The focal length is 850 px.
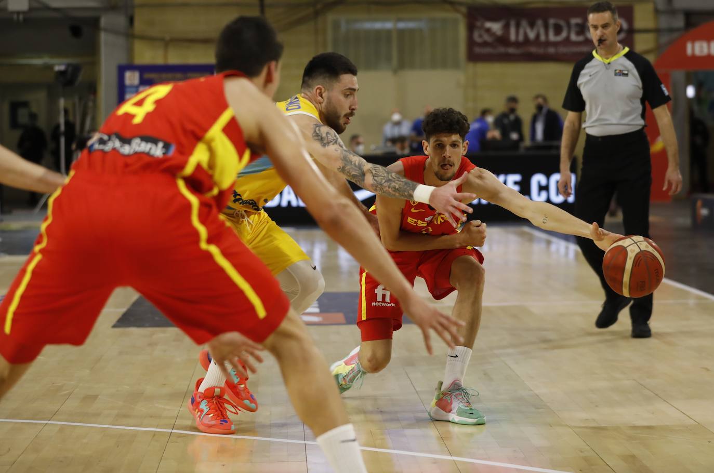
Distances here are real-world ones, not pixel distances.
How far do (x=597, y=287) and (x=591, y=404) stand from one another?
12.1 ft

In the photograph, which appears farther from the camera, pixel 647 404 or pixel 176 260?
pixel 647 404

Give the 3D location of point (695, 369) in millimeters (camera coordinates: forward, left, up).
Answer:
(4676, -1856, -732)

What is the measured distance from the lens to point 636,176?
217 inches

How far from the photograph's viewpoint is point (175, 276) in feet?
7.09

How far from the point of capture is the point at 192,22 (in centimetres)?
1939

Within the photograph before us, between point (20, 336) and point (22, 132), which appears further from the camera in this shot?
point (22, 132)

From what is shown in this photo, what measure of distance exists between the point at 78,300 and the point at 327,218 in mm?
679

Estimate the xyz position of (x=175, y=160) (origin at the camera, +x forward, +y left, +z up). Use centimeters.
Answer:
(217, 46, 19)

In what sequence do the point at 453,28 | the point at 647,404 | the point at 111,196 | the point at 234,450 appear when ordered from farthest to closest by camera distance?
1. the point at 453,28
2. the point at 647,404
3. the point at 234,450
4. the point at 111,196

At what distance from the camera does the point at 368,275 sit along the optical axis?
4.03 m

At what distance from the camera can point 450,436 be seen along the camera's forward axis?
355 centimetres

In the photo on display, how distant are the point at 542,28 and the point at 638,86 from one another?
1430cm

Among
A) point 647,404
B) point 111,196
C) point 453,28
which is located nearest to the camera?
point 111,196

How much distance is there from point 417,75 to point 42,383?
16095mm

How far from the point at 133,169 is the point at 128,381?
2594mm

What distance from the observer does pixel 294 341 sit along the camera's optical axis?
2283mm

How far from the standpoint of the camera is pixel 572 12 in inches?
749

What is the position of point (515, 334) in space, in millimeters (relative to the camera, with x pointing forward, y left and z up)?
(5688, -1055, -655)

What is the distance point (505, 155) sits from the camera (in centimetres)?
1333

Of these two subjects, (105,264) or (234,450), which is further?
(234,450)

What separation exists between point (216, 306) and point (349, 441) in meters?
0.52

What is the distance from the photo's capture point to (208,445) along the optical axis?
11.3ft
